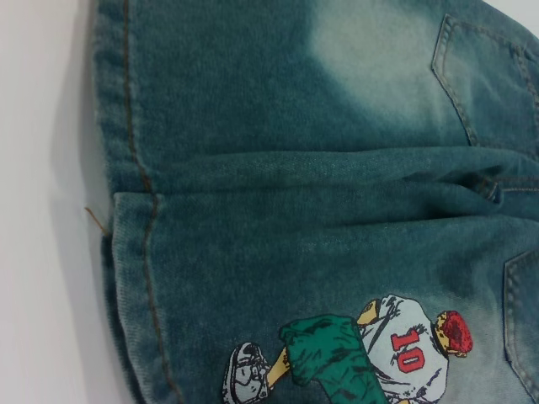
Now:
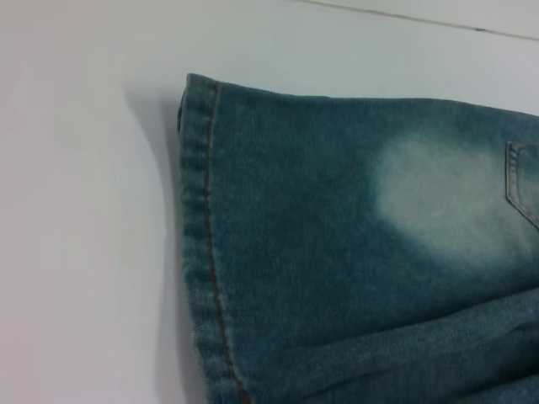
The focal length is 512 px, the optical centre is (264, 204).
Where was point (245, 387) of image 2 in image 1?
[147, 173]
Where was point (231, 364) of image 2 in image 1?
[135, 151]
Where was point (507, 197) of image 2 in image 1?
[432, 66]
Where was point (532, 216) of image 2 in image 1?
[450, 89]
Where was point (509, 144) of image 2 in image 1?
[446, 17]
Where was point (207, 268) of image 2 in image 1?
[120, 53]
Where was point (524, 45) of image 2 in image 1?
out of view
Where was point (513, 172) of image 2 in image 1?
[443, 44]
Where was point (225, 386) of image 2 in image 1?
[126, 168]
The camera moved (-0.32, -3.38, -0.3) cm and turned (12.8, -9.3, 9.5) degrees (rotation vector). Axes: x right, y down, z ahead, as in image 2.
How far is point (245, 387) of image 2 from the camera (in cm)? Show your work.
In image 1: (147, 173)
Lens distortion: small
Corrected for the turn = (147, 173) rotated by (-12.8, 9.3, -9.5) degrees = (237, 300)
Shift in y = 300 - 387 = -87 px
Pixels from centre = 300 - 204 = 96 px
Depth = (focal length * move down - pixels from centre * move ahead) / shift = (512 * (-3.38) - 96 * (-0.3)) / (-87) = (-1730.56 - (-28.8)) / (-87) = -1701.76 / (-87) = 19.6 cm
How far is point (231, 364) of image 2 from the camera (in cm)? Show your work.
In image 1: (135, 151)
Lens distortion: small
Corrected for the turn = (135, 151) rotated by (-12.8, 9.3, -9.5) degrees = (223, 280)
Shift in y = 280 - 364 = -84 px
Pixels from centre = 280 - 204 = 76 px
Depth = (focal length * move down - pixels from centre * move ahead) / shift = (512 * (-3.38) - 76 * (-0.3)) / (-84) = (-1730.56 - (-22.8)) / (-84) = -1707.76 / (-84) = 20.3 cm
